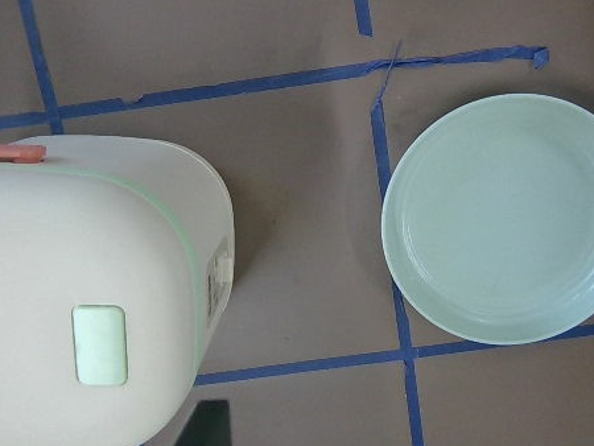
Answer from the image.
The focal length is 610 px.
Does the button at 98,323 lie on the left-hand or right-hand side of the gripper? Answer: left
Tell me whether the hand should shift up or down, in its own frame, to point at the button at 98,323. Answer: down
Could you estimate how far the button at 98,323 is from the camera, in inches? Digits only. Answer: 12.0
